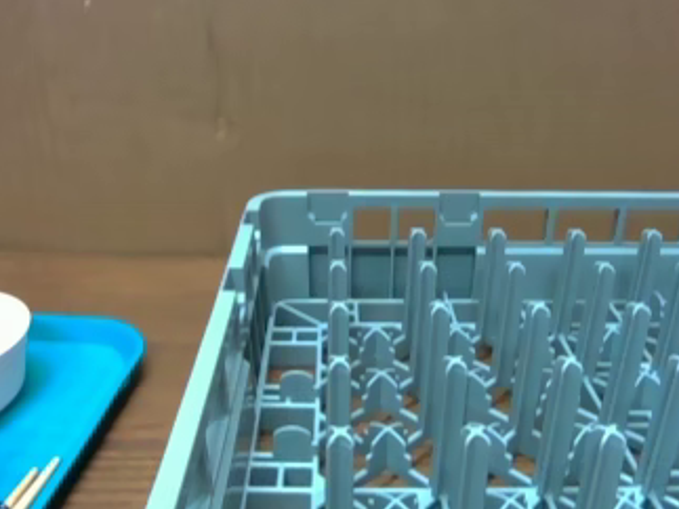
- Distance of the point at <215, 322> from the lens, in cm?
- 31.9 centimetres
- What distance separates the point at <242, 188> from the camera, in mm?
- 621 millimetres
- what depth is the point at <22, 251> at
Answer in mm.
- 660 millimetres
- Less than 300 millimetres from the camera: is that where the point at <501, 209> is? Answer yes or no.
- no
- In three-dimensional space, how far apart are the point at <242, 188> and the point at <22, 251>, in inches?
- 9.1 inches
